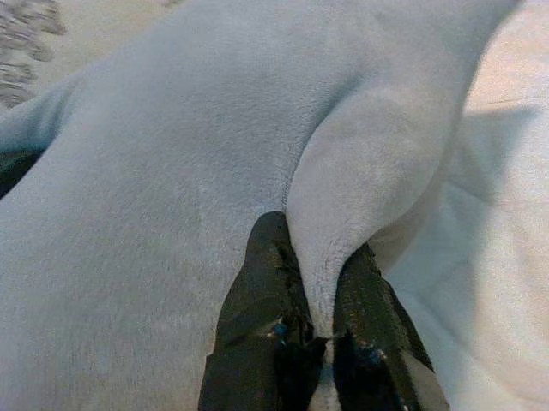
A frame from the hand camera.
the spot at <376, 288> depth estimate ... 6.5 cm
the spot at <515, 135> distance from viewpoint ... 27.6 cm
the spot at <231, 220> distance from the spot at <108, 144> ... 4.8 cm
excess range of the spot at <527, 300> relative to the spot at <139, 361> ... 10.6 cm
